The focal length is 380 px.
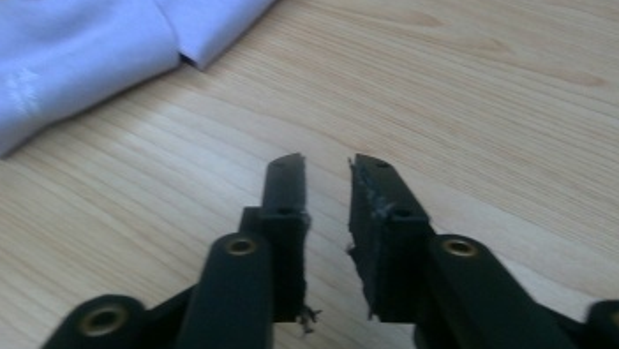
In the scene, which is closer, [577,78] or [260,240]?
[260,240]

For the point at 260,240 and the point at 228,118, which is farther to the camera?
the point at 228,118

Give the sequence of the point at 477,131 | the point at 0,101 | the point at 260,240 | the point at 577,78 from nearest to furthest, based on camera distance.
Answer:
1. the point at 260,240
2. the point at 0,101
3. the point at 477,131
4. the point at 577,78

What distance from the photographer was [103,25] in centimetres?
16.5

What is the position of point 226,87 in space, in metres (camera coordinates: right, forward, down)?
(-0.039, 0.175, -0.040)

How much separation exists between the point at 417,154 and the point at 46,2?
0.177m

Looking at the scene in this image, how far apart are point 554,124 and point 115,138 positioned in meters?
0.195

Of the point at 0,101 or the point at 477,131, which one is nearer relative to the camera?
the point at 0,101

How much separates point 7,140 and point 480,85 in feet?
0.685

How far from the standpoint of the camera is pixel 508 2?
0.222 metres

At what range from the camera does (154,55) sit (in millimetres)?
165

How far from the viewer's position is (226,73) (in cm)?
17.9

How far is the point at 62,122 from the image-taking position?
0.520 feet

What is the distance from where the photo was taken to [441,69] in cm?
19.2

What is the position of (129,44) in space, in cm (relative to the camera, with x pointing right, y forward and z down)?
(-7.9, 16.3, -5.7)

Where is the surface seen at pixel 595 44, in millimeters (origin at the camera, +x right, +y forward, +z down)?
(151, 210, -69)

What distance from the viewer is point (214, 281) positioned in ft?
0.207

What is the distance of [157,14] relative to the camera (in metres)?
0.169

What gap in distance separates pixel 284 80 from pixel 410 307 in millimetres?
127

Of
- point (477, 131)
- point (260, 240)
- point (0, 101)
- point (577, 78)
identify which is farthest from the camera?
point (577, 78)

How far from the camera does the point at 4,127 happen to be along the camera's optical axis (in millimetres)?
141

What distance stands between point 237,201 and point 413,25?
0.445ft
